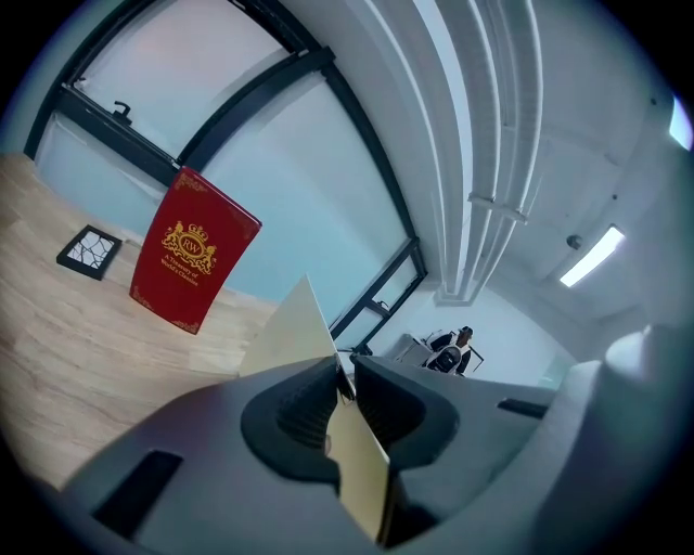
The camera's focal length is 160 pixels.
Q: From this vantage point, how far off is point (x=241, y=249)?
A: I'd say 24.8 centimeters.
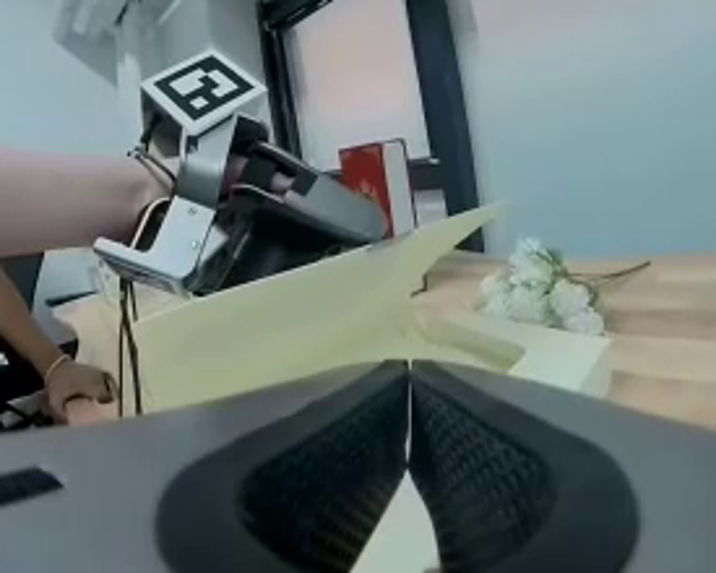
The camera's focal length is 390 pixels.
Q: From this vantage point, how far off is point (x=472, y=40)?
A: I'd say 97.8 centimeters.
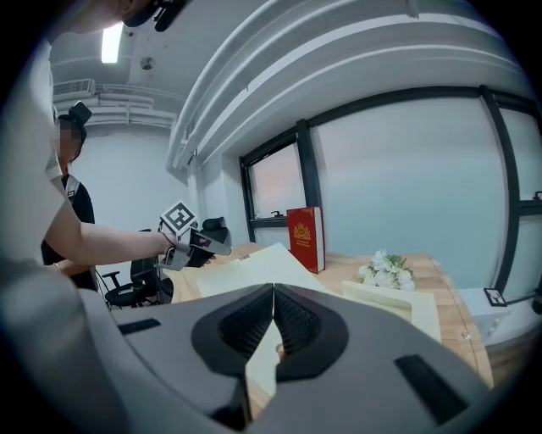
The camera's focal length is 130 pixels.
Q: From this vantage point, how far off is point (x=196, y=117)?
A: I'd say 164.0 centimeters.
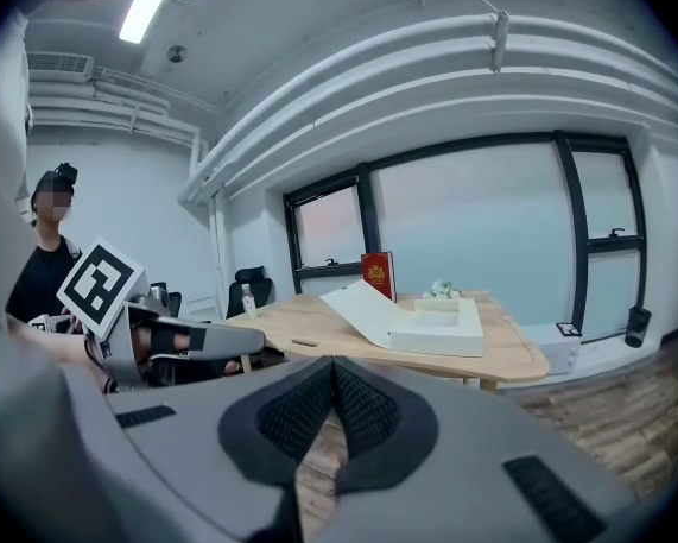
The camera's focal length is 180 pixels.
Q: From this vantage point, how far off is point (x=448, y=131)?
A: I'd say 95.8 centimeters.
